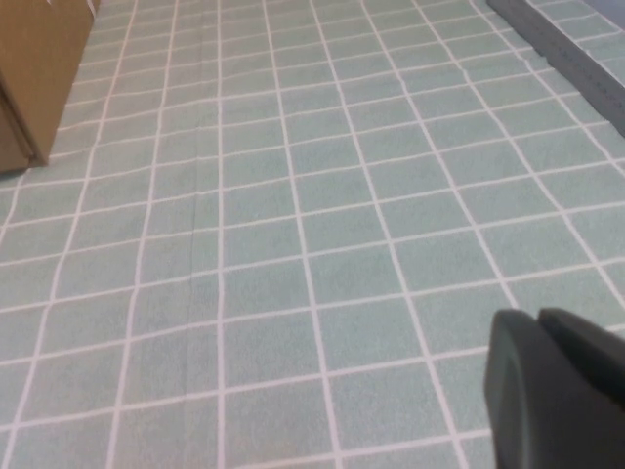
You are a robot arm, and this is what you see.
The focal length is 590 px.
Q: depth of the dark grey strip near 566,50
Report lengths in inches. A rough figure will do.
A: 18 in
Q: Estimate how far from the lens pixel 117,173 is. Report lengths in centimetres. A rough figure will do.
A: 43 cm
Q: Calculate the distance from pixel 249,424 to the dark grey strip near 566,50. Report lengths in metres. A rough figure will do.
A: 0.39 m
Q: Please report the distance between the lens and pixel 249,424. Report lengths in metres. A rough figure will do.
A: 0.26 m
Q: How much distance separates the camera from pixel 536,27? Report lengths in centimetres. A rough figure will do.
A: 51 cm
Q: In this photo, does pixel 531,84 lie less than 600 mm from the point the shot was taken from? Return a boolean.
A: True
